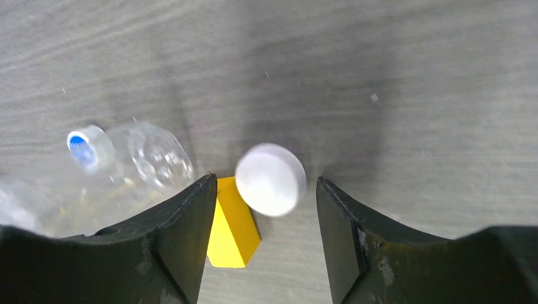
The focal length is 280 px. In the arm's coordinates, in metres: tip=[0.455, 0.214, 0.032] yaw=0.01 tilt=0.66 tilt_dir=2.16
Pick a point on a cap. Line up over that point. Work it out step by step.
Cap: at (269, 170)
Spot straight below the gripper: (265, 183)
Offset right in the image: about 0.003 m
Offset up in the image: about 0.009 m
Image right, in the arm's axes = (cos(yaw), sin(yaw)) = (cos(0.01), sin(0.01)) = (1.000, 0.010)
Image up, in the arm's axes = (-sin(yaw), cos(yaw)) = (-0.010, 1.000)
Move = offset right * image right + offset up * image up = 0.003 * (1.000, 0.010) + 0.009 * (-0.010, 1.000) = (0.003, 0.009) m
Goal = tip + move = (0.455, 0.214) + (0.003, 0.009) = (0.458, 0.223) m
Length of the move = sqrt(0.003^2 + 0.009^2) = 0.009 m
Lined up before the move (within 0.02 m)? 0.009 < 0.02, so yes
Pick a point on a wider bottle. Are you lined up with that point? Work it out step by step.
Wider bottle: at (68, 196)
Spot straight below the gripper: (265, 183)
Offset right in the image: about -0.209 m
Offset up in the image: about -0.059 m
Image right, in the arm's axes = (cos(yaw), sin(yaw)) = (cos(0.01), sin(0.01)) = (1.000, 0.010)
Image up, in the arm's axes = (-sin(yaw), cos(yaw)) = (-0.010, 1.000)
Move = offset right * image right + offset up * image up = -0.209 * (1.000, 0.010) + (-0.059) * (-0.010, 1.000) = (-0.208, -0.061) m
Goal = tip + move = (0.455, 0.214) + (-0.208, -0.061) = (0.247, 0.153) m
Length of the move = sqrt((-0.208)^2 + (-0.061)^2) = 0.217 m
Lined up (within 0.02 m)? 0.217 >= 0.02, so no
